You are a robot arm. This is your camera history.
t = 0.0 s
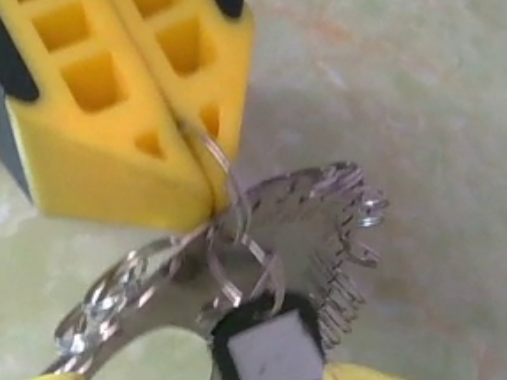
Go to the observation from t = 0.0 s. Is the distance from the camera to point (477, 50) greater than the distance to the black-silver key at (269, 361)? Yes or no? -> yes
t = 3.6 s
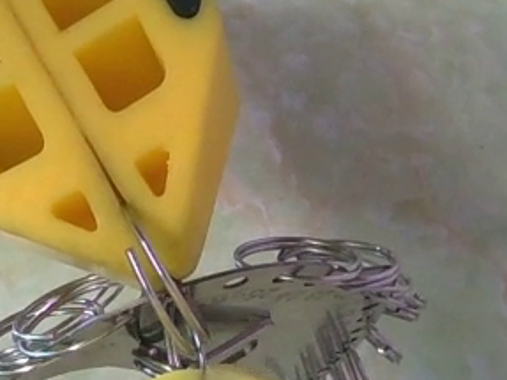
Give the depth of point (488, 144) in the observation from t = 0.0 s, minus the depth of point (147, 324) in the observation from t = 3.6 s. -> 30.2cm
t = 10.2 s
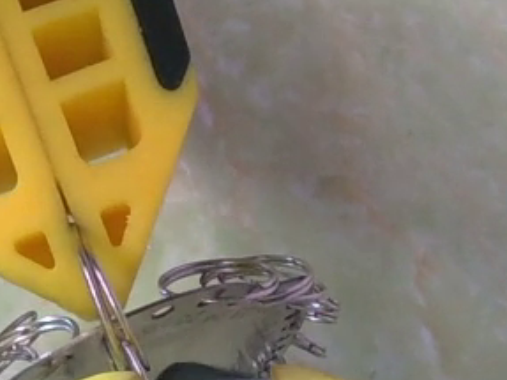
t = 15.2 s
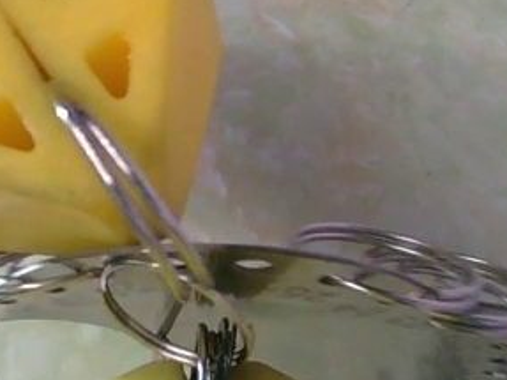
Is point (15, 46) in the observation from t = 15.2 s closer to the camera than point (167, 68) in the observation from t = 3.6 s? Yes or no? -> yes
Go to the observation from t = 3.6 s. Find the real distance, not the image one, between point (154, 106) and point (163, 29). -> 1.1cm
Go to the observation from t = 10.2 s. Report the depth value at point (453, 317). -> 32.7cm
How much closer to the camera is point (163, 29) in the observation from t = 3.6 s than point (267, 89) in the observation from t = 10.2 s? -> 27.5cm
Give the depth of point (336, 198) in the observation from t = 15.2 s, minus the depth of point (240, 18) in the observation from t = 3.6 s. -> -5.9cm
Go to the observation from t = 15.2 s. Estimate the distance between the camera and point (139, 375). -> 8.9cm
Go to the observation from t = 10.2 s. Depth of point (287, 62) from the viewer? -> 38.1cm
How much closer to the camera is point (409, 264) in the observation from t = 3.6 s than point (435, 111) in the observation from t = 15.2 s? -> 5.1cm
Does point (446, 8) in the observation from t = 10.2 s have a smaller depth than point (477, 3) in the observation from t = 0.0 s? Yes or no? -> yes
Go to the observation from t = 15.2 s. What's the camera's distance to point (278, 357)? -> 31.2cm
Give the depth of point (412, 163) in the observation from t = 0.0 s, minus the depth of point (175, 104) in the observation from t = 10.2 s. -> 31.4cm
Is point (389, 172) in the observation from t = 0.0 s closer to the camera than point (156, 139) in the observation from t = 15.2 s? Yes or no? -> no
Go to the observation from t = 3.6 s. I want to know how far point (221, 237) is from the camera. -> 34.4cm
